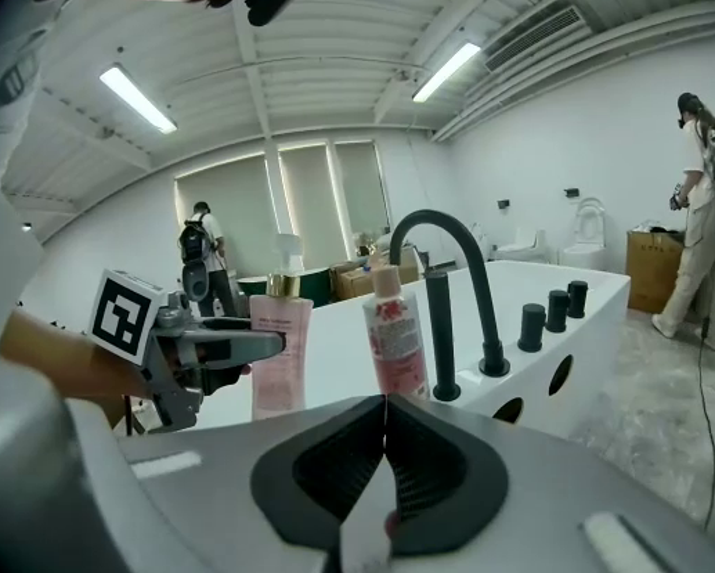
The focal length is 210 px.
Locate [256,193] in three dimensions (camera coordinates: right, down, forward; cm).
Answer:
(-157.3, -142.3, 299.8)

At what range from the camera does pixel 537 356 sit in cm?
27.6

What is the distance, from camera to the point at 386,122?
2845mm

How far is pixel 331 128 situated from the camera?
2770 millimetres

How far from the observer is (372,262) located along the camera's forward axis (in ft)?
8.000

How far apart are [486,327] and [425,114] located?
394.7 cm

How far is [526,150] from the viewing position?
197.4cm

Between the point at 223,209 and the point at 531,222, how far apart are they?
4513 mm

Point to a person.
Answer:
(707,208)

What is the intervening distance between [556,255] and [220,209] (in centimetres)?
482.5

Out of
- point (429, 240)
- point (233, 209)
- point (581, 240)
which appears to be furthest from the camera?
point (429, 240)

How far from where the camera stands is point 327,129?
294.5 centimetres

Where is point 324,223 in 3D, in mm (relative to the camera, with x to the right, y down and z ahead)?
(-543, -1006, 3318)

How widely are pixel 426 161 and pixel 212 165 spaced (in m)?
3.514

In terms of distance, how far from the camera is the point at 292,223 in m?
3.219

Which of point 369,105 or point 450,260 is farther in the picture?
point 450,260

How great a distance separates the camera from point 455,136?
3.058 meters

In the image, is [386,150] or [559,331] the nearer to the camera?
[559,331]
